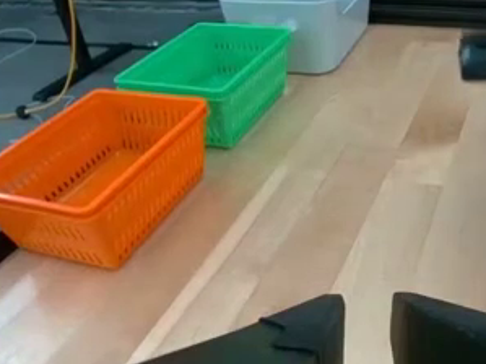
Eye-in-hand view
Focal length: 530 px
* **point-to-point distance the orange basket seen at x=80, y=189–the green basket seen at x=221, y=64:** 227 millimeters
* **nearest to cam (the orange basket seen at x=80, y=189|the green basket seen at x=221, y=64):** The orange basket
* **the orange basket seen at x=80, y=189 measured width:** 173 millimeters
